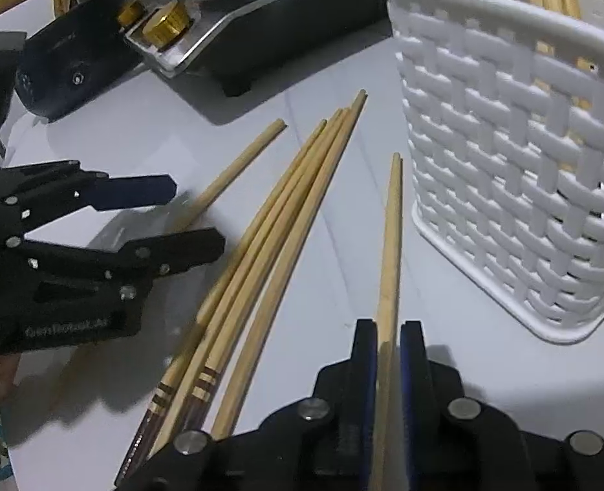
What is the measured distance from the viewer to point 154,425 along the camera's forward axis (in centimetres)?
15.3

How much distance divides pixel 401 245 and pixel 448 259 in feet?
0.075

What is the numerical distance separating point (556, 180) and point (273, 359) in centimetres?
12.5

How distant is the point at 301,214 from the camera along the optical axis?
0.665ft

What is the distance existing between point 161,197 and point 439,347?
181mm

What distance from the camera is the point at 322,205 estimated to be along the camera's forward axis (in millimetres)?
208

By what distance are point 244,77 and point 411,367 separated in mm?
291

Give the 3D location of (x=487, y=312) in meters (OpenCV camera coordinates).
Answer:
(0.072, 0.028, 0.143)

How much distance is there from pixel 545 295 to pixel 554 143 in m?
0.060

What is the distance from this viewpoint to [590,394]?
0.355 feet

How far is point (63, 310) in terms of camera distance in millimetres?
125

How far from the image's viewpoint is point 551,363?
0.121m

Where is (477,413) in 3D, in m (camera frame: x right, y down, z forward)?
(0.034, 0.035, 0.070)

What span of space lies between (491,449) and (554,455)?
15 mm

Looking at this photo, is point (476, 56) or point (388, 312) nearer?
point (476, 56)

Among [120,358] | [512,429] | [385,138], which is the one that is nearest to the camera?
[512,429]

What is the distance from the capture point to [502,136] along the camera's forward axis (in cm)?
9.2

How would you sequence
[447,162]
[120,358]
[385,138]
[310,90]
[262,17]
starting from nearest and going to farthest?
[447,162], [120,358], [385,138], [262,17], [310,90]

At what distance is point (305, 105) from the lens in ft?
0.921

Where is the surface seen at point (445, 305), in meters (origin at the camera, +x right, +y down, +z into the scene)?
(0.057, 0.025, 0.152)

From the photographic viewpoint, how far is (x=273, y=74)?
1.098ft

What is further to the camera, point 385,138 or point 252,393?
point 385,138

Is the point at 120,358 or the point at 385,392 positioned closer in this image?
the point at 385,392
